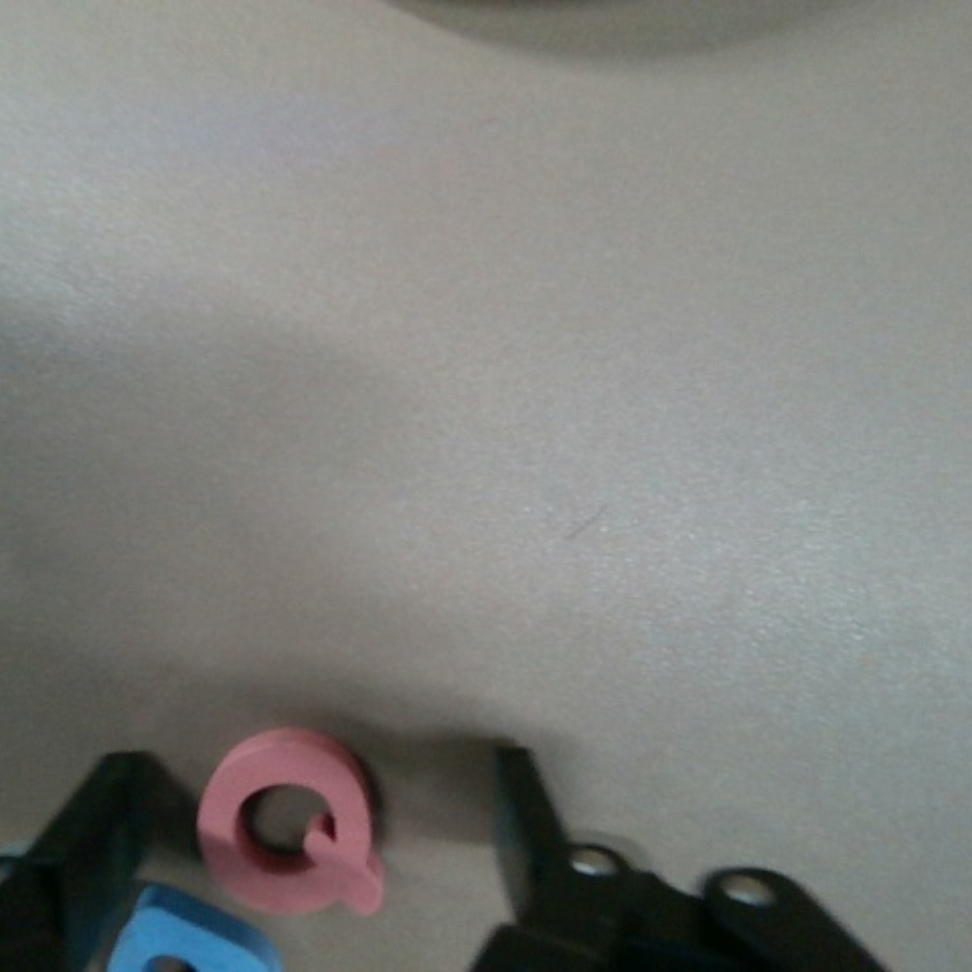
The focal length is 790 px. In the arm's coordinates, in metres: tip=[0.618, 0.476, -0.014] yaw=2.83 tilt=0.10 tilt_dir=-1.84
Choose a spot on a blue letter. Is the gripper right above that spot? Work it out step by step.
Blue letter: pixel (187, 936)
Spot straight below the gripper: (319, 774)
Gap right in the image ≈ -0.024 m
Gap up in the image ≈ -0.023 m
Image right, in the arm's axes = (cos(yaw), sin(yaw)) = (cos(2.83), sin(2.83)) = (-0.952, 0.307)
Image up, in the arm's axes = (-sin(yaw), cos(yaw)) = (-0.307, -0.952)
Move = gap right × image right + gap up × image up = -0.024 × (-0.952, 0.307) + (-0.023) × (-0.307, -0.952) = (0.030, 0.015) m
New position = tip + move = (0.618, 0.476) + (0.030, 0.015) = (0.648, 0.491) m
Length of the move = √(0.030² + 0.015²) = 0.034 m
Lined up (within 0.02 m)? 0.034 ≥ 0.02, so no
